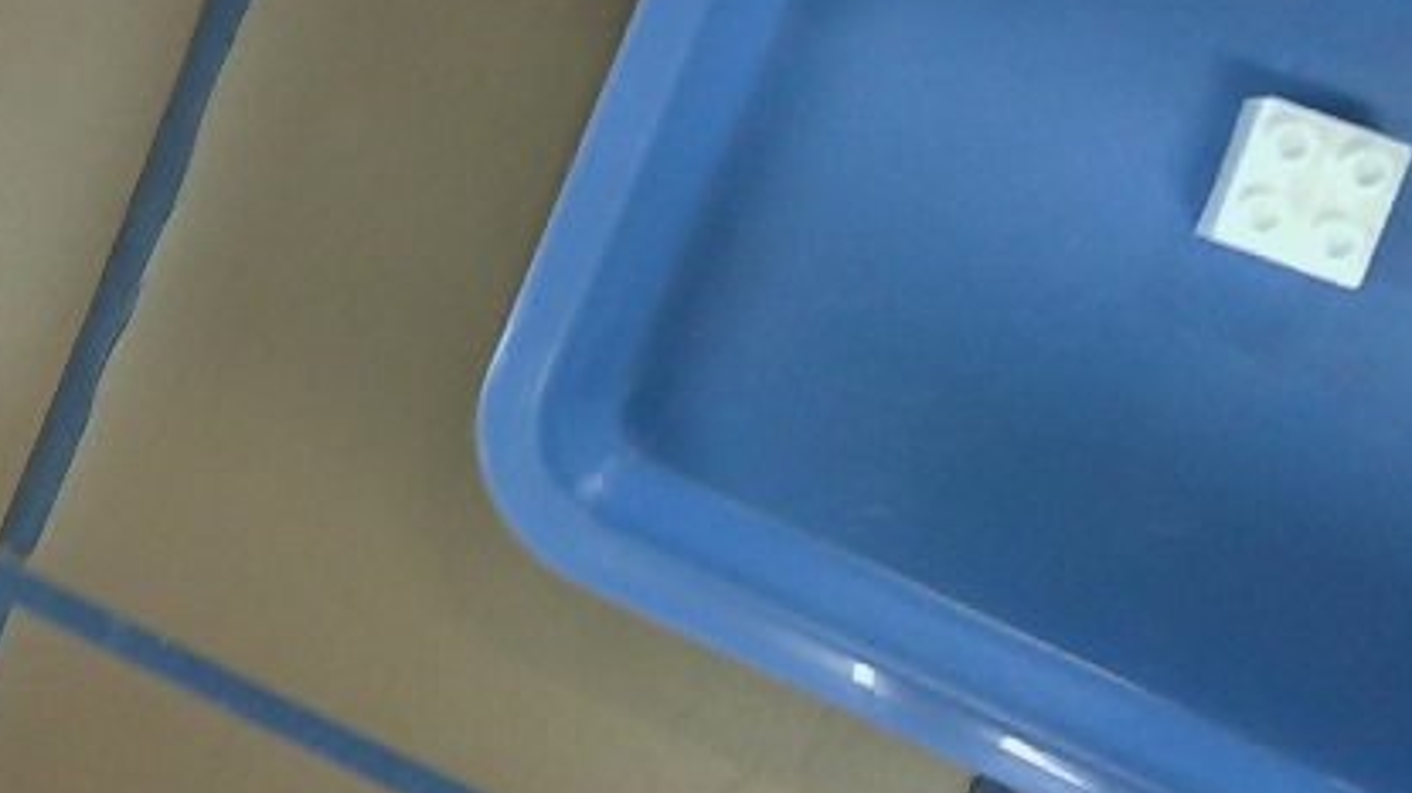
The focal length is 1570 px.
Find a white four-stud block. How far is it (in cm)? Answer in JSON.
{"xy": [1301, 202], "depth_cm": 34.7}
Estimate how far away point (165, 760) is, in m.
0.41
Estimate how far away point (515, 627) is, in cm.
39.5
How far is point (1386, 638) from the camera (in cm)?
36.2
